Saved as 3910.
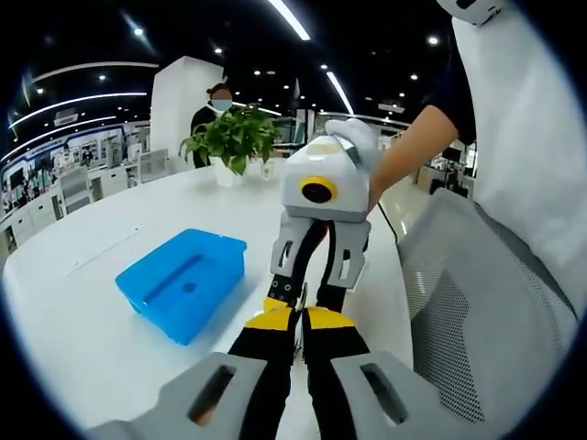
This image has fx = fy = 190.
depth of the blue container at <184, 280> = 9.7 inches
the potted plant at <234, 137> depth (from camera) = 23.3 inches
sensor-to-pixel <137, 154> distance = 88.5 inches
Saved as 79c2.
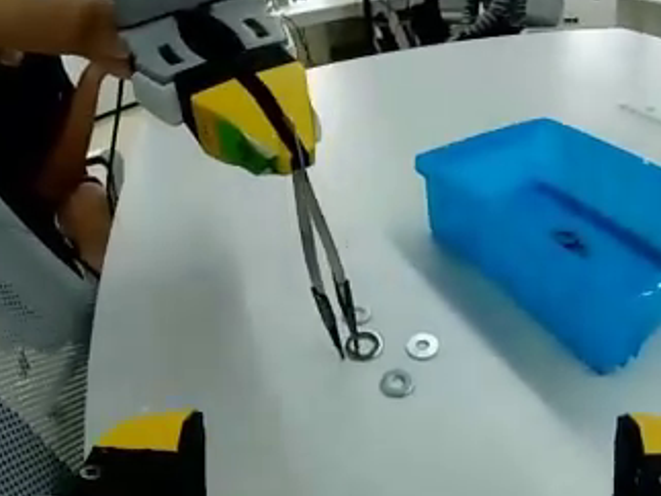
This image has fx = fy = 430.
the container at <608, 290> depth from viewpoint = 5.7 inches
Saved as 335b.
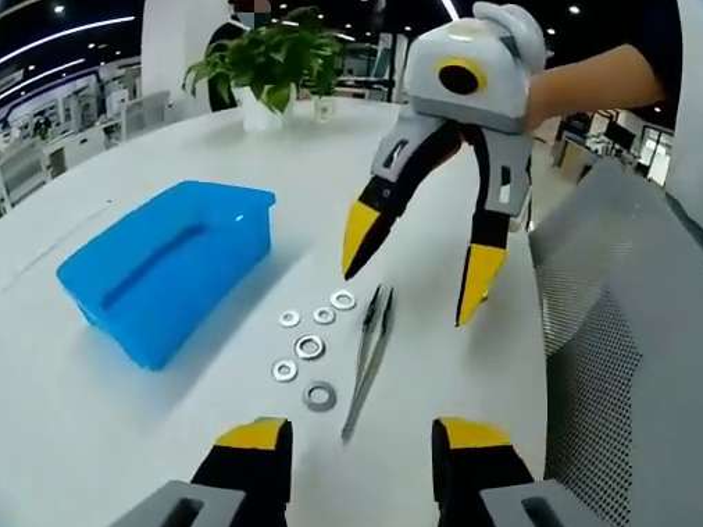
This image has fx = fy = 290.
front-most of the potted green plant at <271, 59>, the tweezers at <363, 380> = the tweezers
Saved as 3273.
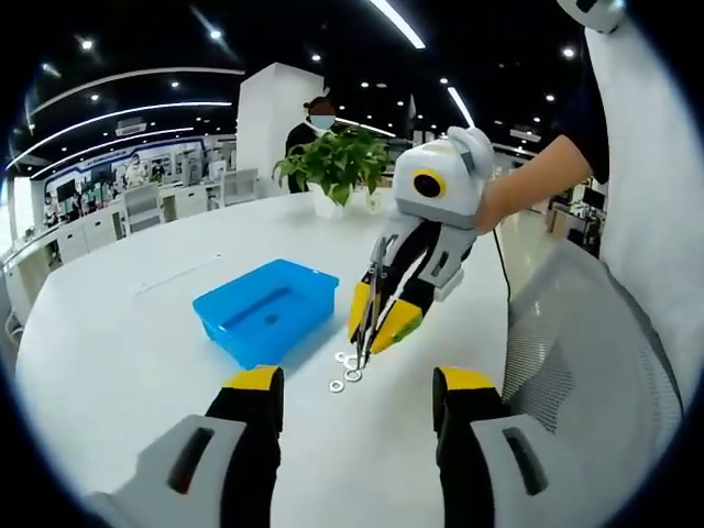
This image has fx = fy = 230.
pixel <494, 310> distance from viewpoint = 13.4 inches
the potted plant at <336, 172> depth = 27.3 inches
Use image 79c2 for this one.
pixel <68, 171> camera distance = 29.2 inches
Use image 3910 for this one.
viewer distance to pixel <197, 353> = 5.8 inches
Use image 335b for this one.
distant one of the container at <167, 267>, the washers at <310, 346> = the container
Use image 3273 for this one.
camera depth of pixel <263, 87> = 98.7 inches
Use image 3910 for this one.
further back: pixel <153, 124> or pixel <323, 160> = pixel <153, 124>
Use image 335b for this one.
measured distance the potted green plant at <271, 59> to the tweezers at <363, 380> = 25.9 inches
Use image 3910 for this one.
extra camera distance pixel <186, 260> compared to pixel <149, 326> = 5.0 inches
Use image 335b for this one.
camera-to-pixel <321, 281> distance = 9.0 inches
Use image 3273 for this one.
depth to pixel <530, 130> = 142.5 inches
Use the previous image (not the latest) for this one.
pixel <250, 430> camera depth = 3.5 inches
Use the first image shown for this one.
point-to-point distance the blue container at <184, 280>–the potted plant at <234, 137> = 20.0 inches
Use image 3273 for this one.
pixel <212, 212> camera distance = 35.2 inches
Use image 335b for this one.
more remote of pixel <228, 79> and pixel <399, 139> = pixel <228, 79>
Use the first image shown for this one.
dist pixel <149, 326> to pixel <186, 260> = 5.5 inches
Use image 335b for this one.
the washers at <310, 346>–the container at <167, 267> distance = 6.1 inches
